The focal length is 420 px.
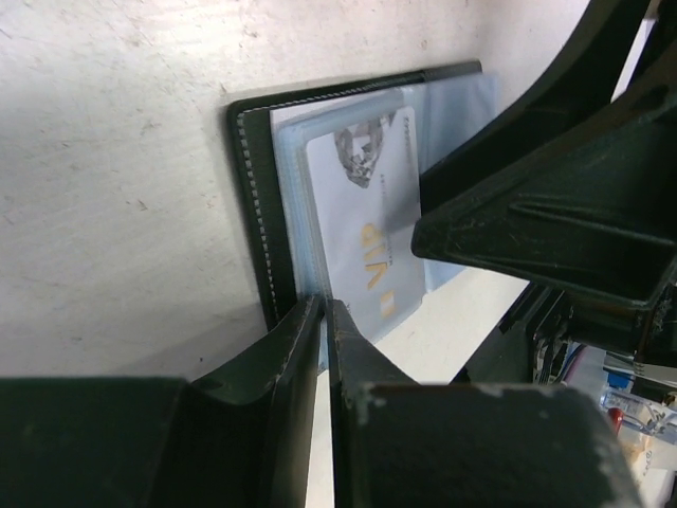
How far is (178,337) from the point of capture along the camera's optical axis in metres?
0.120

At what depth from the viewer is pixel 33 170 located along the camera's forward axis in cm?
8.8

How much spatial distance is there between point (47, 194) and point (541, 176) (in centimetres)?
13.5

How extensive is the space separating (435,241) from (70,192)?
0.108 meters

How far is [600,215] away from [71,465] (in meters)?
0.151

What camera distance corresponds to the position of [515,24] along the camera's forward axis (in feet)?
0.789

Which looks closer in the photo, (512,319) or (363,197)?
(363,197)

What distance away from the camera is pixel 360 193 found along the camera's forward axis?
0.491 ft

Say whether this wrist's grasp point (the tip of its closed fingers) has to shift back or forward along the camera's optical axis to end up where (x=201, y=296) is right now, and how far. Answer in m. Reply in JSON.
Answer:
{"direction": "back", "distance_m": 0.026}

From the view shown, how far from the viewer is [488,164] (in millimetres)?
173

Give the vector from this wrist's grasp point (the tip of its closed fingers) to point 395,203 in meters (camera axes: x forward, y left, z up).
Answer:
(0.016, -0.028, 0.039)

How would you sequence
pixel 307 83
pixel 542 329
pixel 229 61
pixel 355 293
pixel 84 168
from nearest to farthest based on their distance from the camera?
pixel 84 168
pixel 229 61
pixel 307 83
pixel 355 293
pixel 542 329

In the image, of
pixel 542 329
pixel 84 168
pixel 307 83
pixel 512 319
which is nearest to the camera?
pixel 84 168

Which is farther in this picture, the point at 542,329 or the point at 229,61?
the point at 542,329

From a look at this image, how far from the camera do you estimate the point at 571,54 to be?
0.159 metres

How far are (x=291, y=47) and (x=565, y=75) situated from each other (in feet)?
0.345

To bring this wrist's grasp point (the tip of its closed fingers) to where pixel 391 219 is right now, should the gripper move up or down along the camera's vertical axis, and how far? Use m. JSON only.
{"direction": "up", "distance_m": 0.033}

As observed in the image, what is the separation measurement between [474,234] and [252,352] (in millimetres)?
88

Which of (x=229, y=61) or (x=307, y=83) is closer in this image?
(x=229, y=61)

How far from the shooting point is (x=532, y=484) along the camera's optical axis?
1.15 inches

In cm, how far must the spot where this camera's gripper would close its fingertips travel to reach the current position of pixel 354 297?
1.6

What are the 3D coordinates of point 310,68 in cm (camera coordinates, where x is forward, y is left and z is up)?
(13.8, 0.9, 6.3)

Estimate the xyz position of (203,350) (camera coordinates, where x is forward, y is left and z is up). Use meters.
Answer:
(0.127, 0.041, -0.028)

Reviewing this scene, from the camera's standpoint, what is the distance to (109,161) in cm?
9.9

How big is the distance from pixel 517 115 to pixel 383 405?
0.163 m

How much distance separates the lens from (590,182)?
0.427ft

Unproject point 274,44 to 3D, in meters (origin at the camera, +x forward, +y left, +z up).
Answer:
(0.126, 0.019, 0.065)
